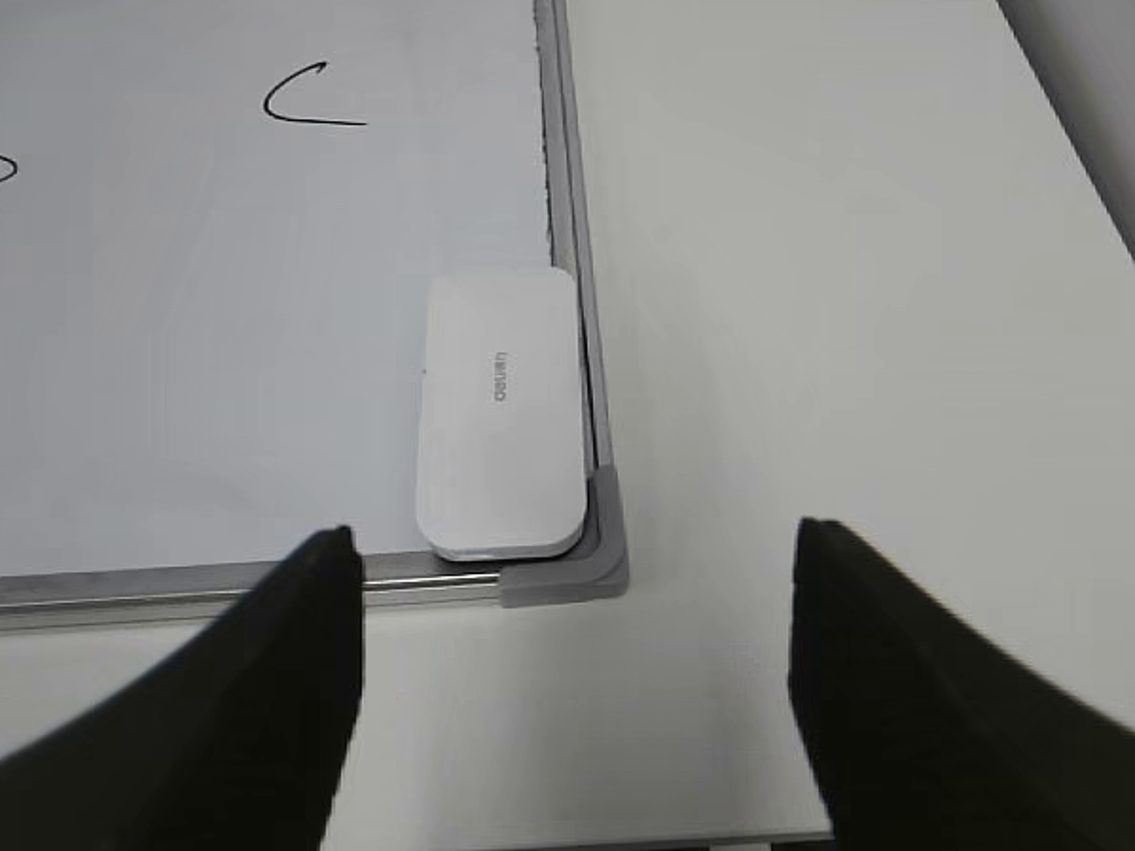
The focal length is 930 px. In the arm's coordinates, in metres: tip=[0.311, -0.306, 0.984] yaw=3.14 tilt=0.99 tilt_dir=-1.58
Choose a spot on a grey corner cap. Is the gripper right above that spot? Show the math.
Grey corner cap: at (595, 550)
Going straight down, the gripper lands at: (559, 820)
Gap right in the image ≈ 0.014 m
Gap up in the image ≈ 0.084 m
Image right, in the arm's axes = (cos(yaw), sin(yaw)) = (cos(3.14), sin(3.14)) = (-1.000, 0.002)
Image up, in the arm's axes = (-sin(yaw), cos(yaw)) = (-0.002, -1.000)
Move = gap right · image right + gap up · image up = 0.014 · (-1.000, 0.002) + 0.084 · (-0.002, -1.000) = (-0.014, -0.084) m
Target = tip + move = (0.311, -0.306) + (-0.014, -0.084) = (0.297, -0.390) m
Length of the move = √((-0.014)² + (-0.084)²) = 0.085 m
Lined up (within 0.02 m)? 0.085 ≥ 0.02, so no
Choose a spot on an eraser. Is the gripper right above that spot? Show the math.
Eraser: at (499, 414)
Going straight down, the gripper lands at: (559, 820)
Gap right in the image ≈ -0.022 m
Gap up in the image ≈ 0.141 m
Image right, in the arm's axes = (cos(yaw), sin(yaw)) = (cos(3.14), sin(3.14)) = (-1.000, 0.002)
Image up, in the arm's axes = (-sin(yaw), cos(yaw)) = (-0.002, -1.000)
Move = gap right · image right + gap up · image up = -0.022 · (-1.000, 0.002) + 0.141 · (-0.002, -1.000) = (0.022, -0.141) m
Target = tip + move = (0.311, -0.306) + (0.022, -0.141) = (0.333, -0.447) m
Length of the move = √(0.022² + (-0.141)²) = 0.143 m
Lined up (within 0.02 m)? 0.143 ≥ 0.02, so no
